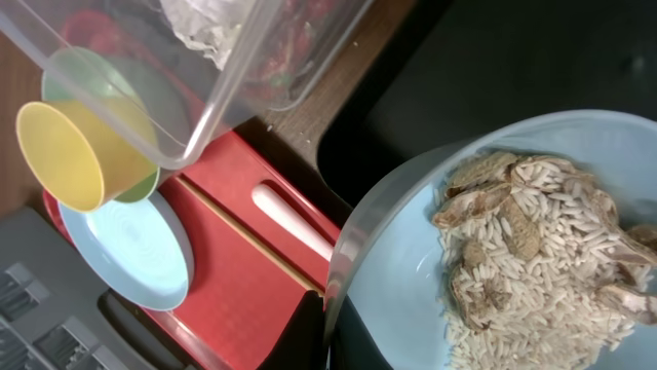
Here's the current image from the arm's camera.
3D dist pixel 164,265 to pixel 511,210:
36.2 cm
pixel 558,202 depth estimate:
10.9 cm
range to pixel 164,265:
36.8 cm
